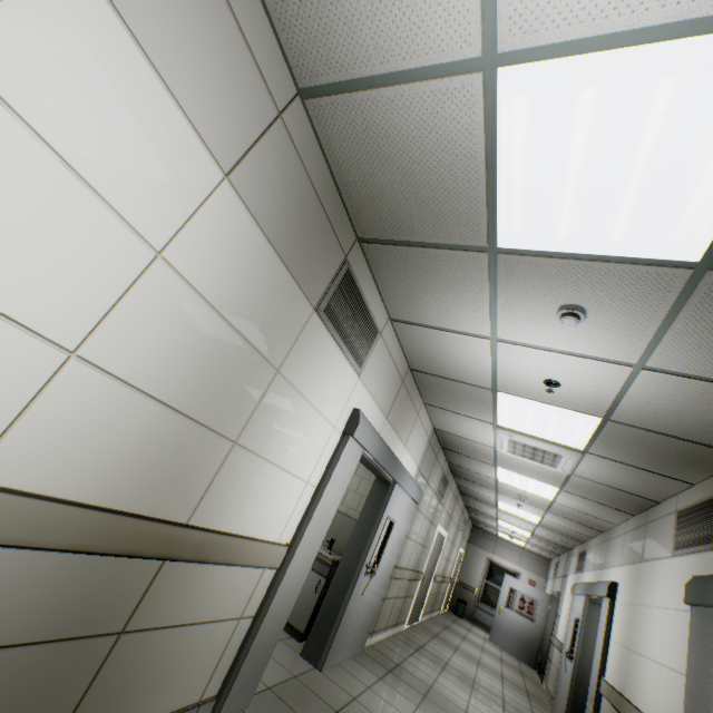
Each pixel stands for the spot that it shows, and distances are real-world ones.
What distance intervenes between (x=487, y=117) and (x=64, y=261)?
180cm

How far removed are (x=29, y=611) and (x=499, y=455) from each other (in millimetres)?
5523

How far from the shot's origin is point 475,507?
10930mm

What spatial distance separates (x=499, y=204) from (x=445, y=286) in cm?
84

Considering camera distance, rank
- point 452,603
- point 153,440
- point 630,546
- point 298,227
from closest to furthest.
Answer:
point 153,440 < point 298,227 < point 630,546 < point 452,603

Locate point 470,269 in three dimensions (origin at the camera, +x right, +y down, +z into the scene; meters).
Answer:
(0.78, -0.60, 2.45)

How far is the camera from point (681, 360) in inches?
91.5

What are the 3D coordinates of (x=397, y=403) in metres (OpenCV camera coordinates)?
(0.48, 0.56, 4.24)

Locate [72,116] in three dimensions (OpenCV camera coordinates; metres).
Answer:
(-0.91, -0.77, 1.15)

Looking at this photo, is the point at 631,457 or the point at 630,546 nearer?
the point at 631,457

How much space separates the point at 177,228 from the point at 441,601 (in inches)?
558

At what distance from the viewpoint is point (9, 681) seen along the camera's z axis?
4.45ft

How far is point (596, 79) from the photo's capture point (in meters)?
1.33

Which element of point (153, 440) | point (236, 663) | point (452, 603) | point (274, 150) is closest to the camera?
point (153, 440)

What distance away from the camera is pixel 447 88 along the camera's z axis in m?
1.57

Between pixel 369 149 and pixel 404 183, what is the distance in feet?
0.89

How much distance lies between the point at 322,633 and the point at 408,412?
2.69 m

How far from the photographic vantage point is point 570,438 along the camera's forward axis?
400cm

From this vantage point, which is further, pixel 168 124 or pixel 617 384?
pixel 617 384

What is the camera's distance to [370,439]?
3.46 meters

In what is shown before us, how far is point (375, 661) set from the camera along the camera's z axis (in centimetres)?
493

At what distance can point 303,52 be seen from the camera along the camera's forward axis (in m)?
1.71

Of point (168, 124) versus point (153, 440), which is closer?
point (168, 124)
